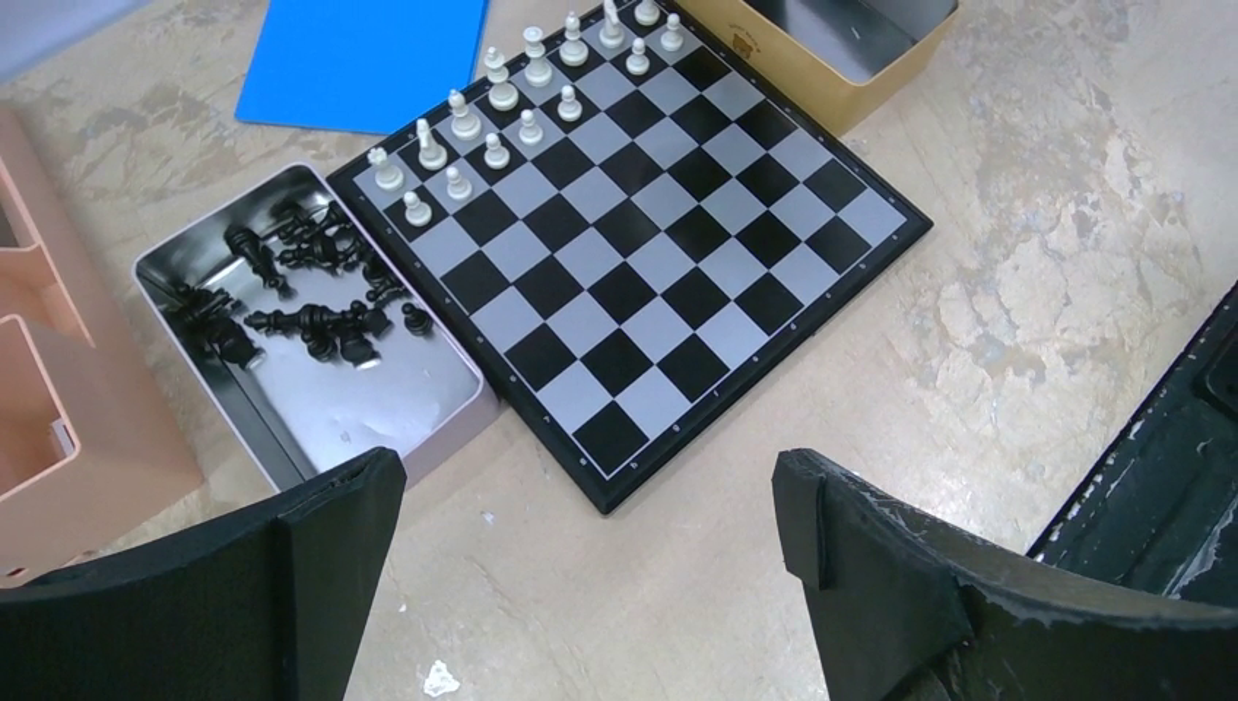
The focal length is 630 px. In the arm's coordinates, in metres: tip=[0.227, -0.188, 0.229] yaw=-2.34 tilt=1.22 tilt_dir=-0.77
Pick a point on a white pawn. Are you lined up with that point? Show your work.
White pawn: at (466, 123)
Spot straight below the gripper: (611, 549)
Offset right in the image ≈ -0.098 m
Offset up in the image ≈ 0.264 m
Image right, in the arm's axes = (cos(yaw), sin(yaw)) = (cos(-2.34), sin(-2.34)) = (-0.696, -0.718)
Image up, in the arm's axes = (-sin(yaw), cos(yaw)) = (0.718, -0.696)
Move = offset right × image right + offset up × image up = -0.098 × (-0.696, -0.718) + 0.264 × (0.718, -0.696) = (0.258, -0.113) m
Target = tip + move = (0.227, -0.188) + (0.258, -0.113) = (0.485, -0.301) m
Distance to move = √(0.258² + (-0.113)²) = 0.282 m
Lined up (within 0.02 m)? 0.282 ≥ 0.02, so no
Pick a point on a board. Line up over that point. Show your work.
Board: at (643, 259)
Spot straight below the gripper: (611, 549)
Offset right in the image ≈ 0.018 m
Offset up in the image ≈ 0.170 m
Image right, in the arm's axes = (cos(yaw), sin(yaw)) = (cos(-2.34), sin(-2.34)) = (-0.696, -0.718)
Image up, in the arm's axes = (-sin(yaw), cos(yaw)) = (0.718, -0.696)
Move = offset right × image right + offset up × image up = 0.018 × (-0.696, -0.718) + 0.170 × (0.718, -0.696) = (0.110, -0.131) m
Target = tip + move = (0.227, -0.188) + (0.110, -0.131) = (0.337, -0.319) m
Distance to move = √(0.110² + (-0.131)²) = 0.171 m
Lined up already (within 0.02 m)? 0.171 ≥ 0.02, so no
